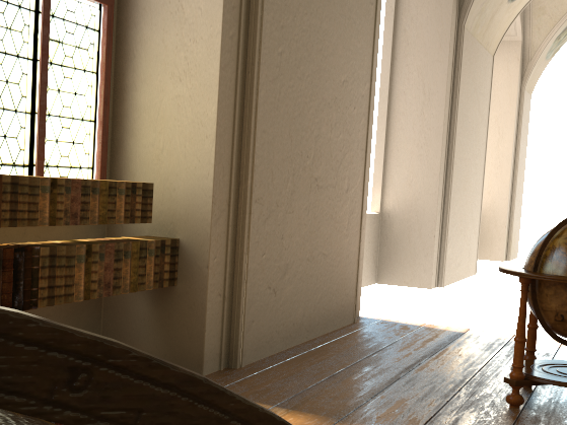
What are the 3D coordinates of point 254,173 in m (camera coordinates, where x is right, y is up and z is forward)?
(-0.23, 0.30, 7.17)

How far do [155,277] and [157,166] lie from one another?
892 millimetres

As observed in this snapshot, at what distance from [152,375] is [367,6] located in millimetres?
9552

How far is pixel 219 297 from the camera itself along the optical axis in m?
6.97

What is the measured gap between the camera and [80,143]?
263 inches

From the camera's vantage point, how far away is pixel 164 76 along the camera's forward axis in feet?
22.6

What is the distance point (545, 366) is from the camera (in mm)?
6730

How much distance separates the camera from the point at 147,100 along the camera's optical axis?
6.95m

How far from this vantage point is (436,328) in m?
9.98

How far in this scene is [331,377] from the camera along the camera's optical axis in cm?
701

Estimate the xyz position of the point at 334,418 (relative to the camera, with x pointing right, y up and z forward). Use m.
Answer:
(0.33, -1.34, 5.76)

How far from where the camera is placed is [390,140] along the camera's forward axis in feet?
47.0

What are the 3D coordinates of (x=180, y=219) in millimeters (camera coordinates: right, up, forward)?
(-781, -56, 6853)

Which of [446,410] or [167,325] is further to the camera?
[167,325]

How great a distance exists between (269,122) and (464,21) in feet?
25.8

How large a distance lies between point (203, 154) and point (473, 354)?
11.2 ft

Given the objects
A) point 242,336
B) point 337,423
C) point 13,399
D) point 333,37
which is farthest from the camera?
point 333,37

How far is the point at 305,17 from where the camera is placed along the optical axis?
7998 mm

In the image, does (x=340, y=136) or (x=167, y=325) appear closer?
(x=167, y=325)

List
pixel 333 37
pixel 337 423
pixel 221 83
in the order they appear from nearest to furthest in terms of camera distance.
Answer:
1. pixel 337 423
2. pixel 221 83
3. pixel 333 37

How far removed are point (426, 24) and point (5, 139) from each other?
9.45 m

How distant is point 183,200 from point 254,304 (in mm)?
1127

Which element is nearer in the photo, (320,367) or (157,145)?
(157,145)
